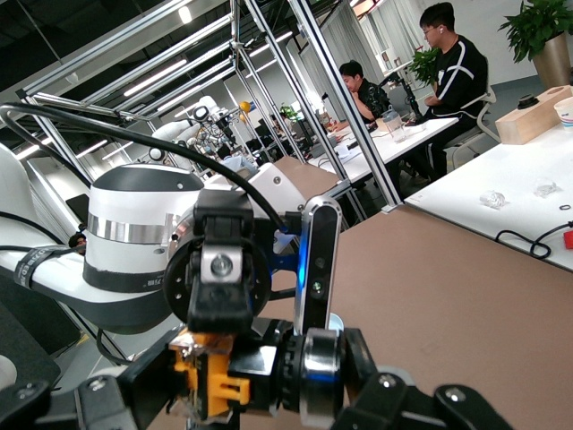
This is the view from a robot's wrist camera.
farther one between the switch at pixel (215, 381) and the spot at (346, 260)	The spot at (346, 260)
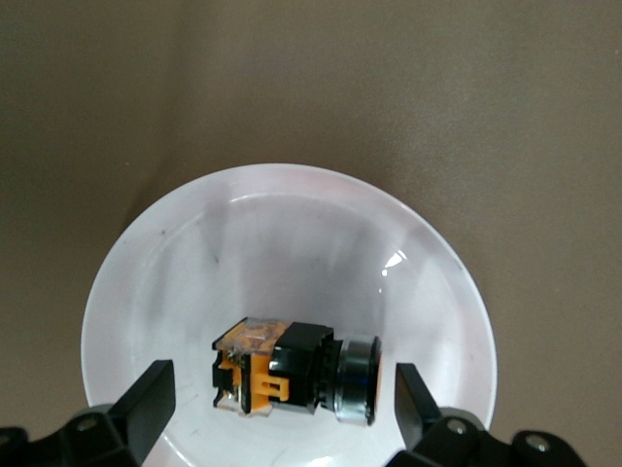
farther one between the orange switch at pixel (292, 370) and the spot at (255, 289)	The spot at (255, 289)
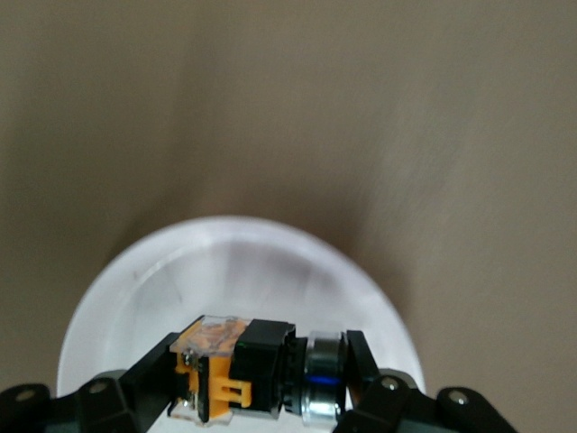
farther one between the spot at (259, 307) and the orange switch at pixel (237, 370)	The spot at (259, 307)
